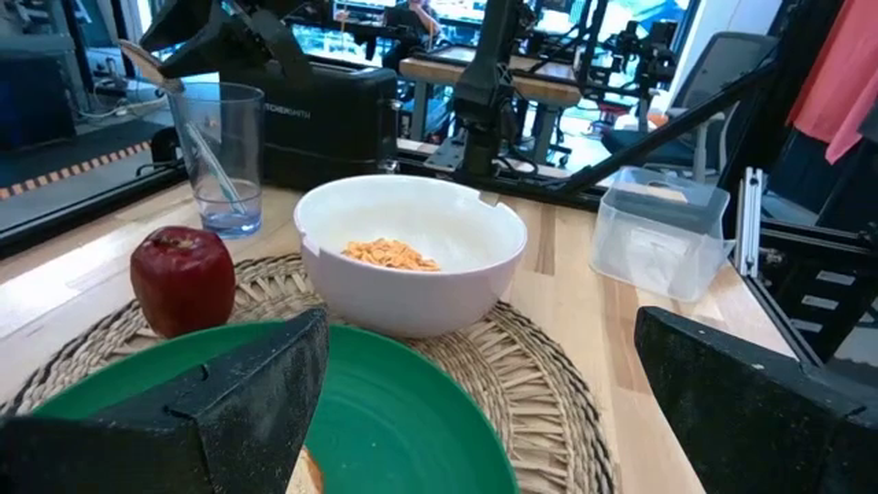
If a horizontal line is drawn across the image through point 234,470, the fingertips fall above it.
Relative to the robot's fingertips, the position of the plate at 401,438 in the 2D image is lower.
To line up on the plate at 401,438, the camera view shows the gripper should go down.
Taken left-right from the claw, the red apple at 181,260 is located 18.5 cm left.
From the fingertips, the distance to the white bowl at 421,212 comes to 33.6 cm.
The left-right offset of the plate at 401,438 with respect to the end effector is 3.7 cm left.
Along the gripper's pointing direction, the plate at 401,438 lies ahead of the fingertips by 12.1 cm.
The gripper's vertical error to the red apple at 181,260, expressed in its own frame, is 5.0 cm down.
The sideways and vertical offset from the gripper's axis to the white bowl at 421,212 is 3.3 cm left and 5.7 cm down.
